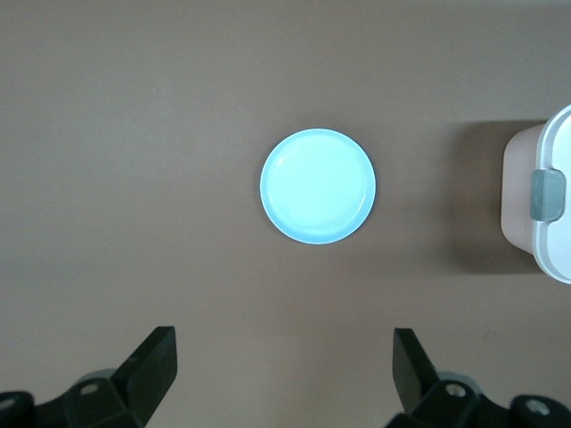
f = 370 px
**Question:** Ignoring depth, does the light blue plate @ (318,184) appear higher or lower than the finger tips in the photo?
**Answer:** higher

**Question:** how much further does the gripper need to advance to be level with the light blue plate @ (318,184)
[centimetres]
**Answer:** 44.3 centimetres

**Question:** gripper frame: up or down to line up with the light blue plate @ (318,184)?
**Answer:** up

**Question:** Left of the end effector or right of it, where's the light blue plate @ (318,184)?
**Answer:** right

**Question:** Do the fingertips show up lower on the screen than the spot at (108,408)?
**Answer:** no

